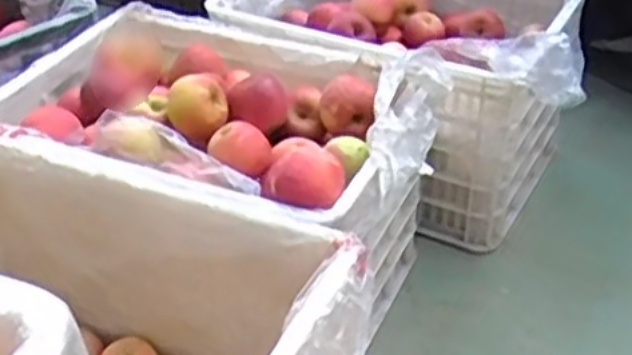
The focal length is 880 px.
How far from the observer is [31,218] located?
0.993 metres

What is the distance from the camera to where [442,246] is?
50.40 inches

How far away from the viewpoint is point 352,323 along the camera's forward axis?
76.7 centimetres

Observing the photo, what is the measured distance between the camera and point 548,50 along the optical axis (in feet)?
3.547

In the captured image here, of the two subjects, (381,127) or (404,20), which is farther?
(404,20)

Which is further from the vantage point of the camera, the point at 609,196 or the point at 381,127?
the point at 609,196

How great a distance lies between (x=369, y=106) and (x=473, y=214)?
29.8cm

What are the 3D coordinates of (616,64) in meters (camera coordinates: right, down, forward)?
(0.563, -0.212, 1.648)

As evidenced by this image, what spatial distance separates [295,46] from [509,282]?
1.442 ft

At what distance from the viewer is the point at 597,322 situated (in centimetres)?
115.2

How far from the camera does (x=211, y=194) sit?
88.2 centimetres

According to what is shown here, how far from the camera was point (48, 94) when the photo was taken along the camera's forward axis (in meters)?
1.149

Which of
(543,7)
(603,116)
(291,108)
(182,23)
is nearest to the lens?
(291,108)

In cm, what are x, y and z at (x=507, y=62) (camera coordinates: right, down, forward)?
(24.4, -14.8, 112.5)

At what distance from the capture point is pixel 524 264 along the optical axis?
1254 millimetres

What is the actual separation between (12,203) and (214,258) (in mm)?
261

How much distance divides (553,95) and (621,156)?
409 mm

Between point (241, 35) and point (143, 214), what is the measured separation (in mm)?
375

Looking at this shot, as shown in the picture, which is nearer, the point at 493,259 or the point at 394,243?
the point at 394,243

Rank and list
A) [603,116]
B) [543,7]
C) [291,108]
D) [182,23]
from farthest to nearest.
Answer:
[603,116]
[543,7]
[182,23]
[291,108]

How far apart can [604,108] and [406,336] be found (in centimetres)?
67.9

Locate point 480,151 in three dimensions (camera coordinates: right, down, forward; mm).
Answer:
(223, -35, 1195)

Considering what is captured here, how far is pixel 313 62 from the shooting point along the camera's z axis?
1.156m
